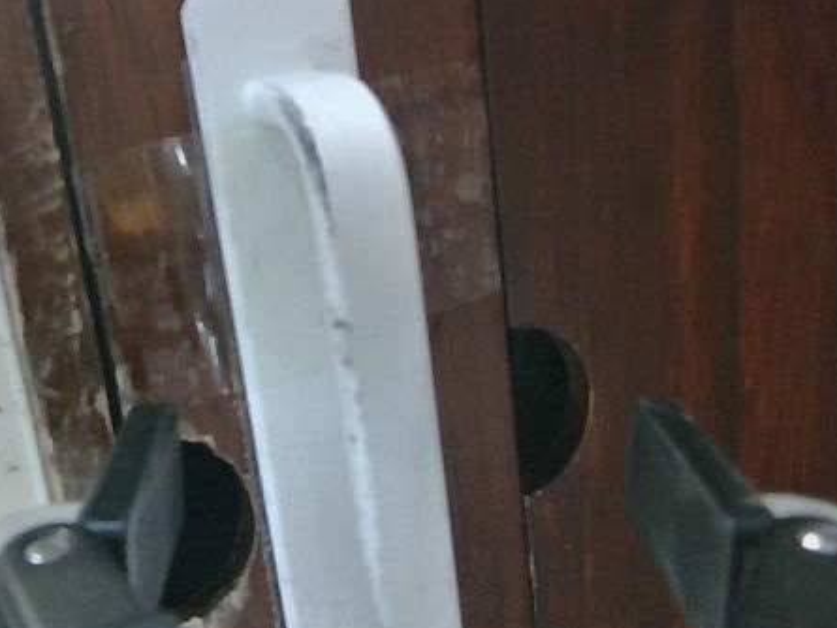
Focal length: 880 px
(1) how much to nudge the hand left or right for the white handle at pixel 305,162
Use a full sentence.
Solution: The arm's lateral step to align the jaws with the white handle at pixel 305,162 is 1.6 cm left.
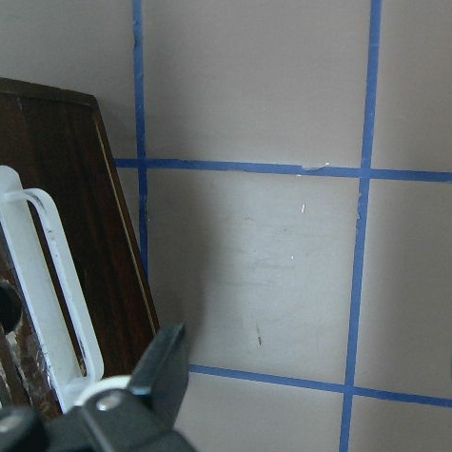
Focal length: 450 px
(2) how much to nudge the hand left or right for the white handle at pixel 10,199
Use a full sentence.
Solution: The arm's lateral step to align the jaws with the white handle at pixel 10,199 is 21.9 cm left.
